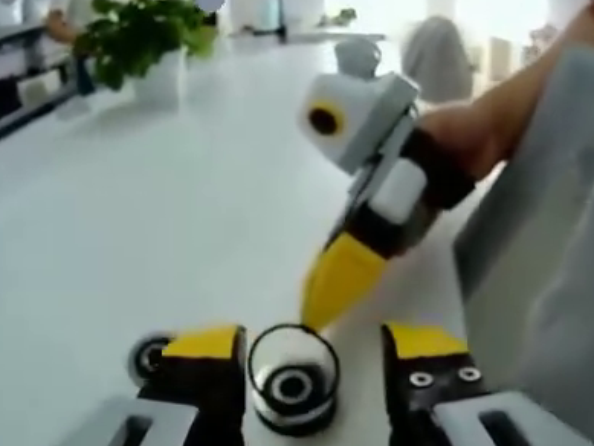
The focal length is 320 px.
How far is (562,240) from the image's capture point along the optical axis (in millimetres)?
158

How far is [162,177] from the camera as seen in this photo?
1.288 feet

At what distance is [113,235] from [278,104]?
1.451 feet

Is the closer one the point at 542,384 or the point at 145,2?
the point at 542,384

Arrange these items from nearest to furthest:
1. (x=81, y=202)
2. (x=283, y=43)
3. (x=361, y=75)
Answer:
(x=361, y=75) → (x=81, y=202) → (x=283, y=43)

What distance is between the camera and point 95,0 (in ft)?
1.660

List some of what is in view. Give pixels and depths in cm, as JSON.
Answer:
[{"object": "wheel", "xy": [293, 381], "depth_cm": 15.4}]

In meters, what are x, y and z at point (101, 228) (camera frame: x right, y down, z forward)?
(-0.210, 0.013, 0.305)

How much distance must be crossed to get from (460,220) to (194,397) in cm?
27.7

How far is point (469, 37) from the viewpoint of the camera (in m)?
3.856

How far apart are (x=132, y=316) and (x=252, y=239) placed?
0.123 m

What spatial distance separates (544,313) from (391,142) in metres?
0.151

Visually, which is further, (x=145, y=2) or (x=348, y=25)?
(x=348, y=25)

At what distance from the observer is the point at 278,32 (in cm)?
186.3

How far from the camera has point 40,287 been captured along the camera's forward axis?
0.229 meters

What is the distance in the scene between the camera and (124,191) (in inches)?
14.47

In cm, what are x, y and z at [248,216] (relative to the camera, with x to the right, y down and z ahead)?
(-4.7, -0.6, 31.2)

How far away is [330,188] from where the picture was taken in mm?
343
